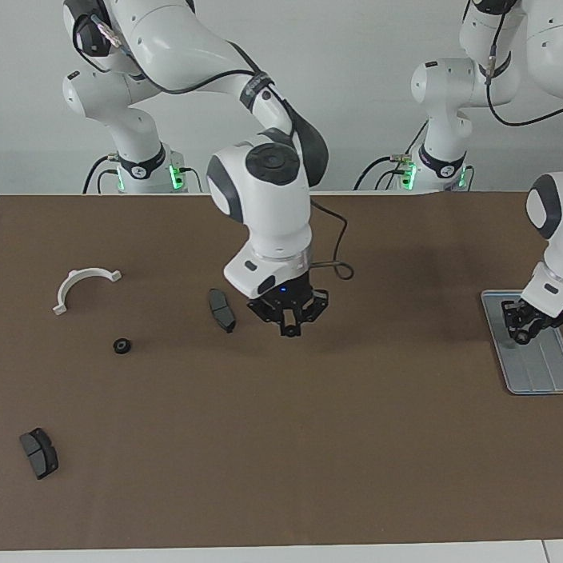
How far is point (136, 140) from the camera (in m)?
1.213
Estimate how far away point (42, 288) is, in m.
1.057
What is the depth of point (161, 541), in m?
0.778
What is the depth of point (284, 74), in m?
1.666
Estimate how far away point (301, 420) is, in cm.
89.8
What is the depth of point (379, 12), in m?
1.504
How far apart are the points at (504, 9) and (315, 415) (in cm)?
77.0
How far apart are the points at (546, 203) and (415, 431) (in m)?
0.446
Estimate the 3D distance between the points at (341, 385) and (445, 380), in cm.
20.4
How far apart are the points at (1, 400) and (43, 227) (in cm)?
43.8
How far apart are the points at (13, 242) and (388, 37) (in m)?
1.252
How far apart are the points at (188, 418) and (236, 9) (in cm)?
123.4
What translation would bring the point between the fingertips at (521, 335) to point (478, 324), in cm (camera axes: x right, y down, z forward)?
-6.8, -1.9, 4.5
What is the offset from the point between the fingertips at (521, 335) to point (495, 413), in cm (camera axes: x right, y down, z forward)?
-7.7, 13.9, -6.4
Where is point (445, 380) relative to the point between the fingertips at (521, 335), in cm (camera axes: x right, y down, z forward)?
-15.7, 8.4, -2.5
